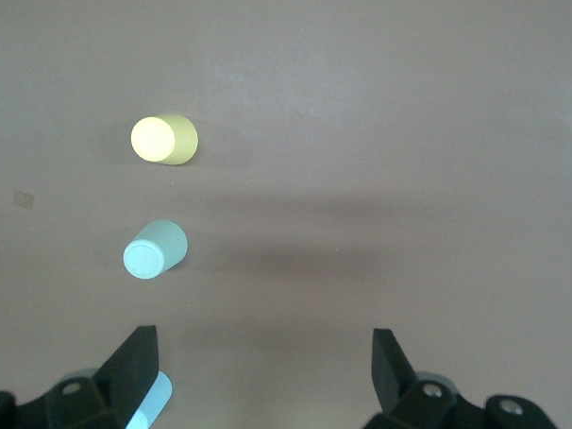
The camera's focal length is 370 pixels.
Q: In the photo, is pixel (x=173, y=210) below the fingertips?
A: no
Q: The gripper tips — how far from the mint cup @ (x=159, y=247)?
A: approx. 37.5 cm
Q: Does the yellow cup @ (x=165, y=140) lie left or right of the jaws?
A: left
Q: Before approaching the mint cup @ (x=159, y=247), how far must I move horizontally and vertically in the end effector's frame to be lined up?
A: 16.8 cm left and 3.8 cm down
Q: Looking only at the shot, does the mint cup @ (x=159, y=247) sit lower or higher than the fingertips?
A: higher
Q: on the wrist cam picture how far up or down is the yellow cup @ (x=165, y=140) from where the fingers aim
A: 10.5 cm up
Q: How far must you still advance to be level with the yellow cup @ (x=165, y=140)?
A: approx. 31.9 cm
